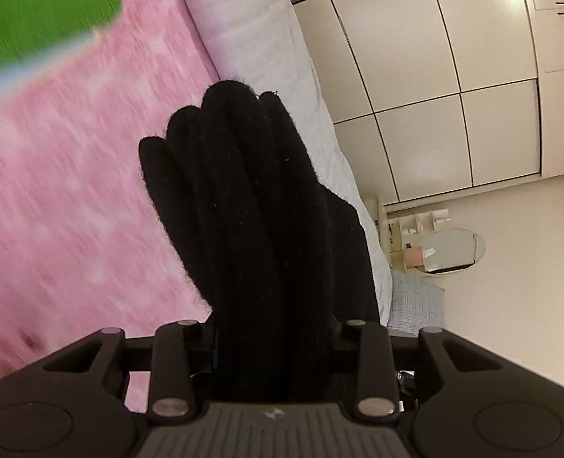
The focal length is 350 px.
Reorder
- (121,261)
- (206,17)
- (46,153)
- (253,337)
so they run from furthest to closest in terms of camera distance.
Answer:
1. (206,17)
2. (121,261)
3. (46,153)
4. (253,337)

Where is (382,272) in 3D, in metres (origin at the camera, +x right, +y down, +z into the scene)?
(0.481, 0.208, 1.613)

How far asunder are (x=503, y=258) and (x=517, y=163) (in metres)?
0.824

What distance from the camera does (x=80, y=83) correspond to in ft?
1.424

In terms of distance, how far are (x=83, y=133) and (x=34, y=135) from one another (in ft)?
0.309

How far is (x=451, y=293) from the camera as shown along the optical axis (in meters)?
1.986

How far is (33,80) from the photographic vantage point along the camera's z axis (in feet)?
1.145

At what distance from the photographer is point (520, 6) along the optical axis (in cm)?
145.4

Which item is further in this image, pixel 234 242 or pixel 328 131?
pixel 328 131

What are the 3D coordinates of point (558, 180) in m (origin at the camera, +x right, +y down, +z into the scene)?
(2.310, -0.386, 2.203)

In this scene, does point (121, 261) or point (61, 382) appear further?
point (121, 261)

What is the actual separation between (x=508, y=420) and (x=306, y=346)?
0.063 m

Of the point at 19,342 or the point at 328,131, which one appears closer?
the point at 19,342

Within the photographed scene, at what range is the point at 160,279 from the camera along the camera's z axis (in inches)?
21.64

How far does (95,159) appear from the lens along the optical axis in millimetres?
458

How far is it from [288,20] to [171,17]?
19.26 inches

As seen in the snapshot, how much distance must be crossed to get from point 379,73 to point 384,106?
0.799 feet

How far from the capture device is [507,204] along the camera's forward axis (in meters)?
2.302

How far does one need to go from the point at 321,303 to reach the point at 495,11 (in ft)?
7.800

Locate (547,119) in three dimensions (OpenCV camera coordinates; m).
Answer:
(1.926, -0.771, 1.877)

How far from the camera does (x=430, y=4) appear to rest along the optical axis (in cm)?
164.2

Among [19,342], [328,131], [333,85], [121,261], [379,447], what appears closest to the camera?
[379,447]

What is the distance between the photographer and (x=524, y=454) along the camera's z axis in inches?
1.56
